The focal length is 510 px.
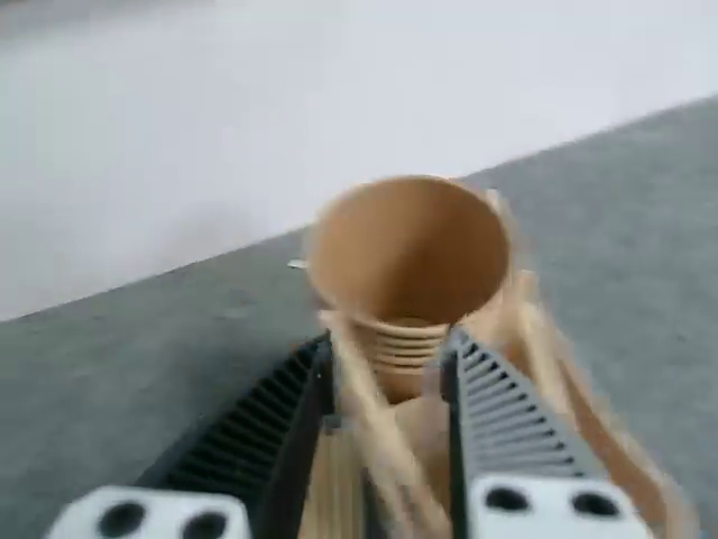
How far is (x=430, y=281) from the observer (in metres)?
0.228

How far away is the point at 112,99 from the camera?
1.164ft

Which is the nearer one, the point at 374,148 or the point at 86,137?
the point at 86,137

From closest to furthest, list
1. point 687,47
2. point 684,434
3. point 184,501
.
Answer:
point 184,501 < point 684,434 < point 687,47

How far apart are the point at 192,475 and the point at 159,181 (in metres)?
0.360

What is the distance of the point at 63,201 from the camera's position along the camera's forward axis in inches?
15.34

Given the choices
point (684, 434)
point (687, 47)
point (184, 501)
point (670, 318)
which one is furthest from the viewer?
point (687, 47)

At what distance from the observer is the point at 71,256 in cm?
42.0

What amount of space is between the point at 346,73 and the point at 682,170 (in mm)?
319

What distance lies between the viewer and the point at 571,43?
43.6 cm

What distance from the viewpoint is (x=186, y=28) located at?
1.119ft

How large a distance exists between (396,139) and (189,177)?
0.178m

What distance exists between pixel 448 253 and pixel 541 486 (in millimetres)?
143

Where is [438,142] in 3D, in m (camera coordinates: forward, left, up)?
(0.458, -0.072, 0.116)

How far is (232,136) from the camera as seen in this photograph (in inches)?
15.65

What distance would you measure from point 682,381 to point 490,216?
0.222m

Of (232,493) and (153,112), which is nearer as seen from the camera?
(232,493)

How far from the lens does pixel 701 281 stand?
0.373m

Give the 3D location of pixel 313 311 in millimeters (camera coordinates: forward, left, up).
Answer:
(401, 35, -32)

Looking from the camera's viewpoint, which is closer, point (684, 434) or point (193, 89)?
point (684, 434)

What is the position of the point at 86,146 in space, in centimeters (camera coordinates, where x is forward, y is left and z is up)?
(36.9, 19.7, 9.0)

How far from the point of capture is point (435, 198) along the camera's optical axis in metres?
0.197

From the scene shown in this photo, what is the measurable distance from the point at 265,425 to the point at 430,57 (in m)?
0.375
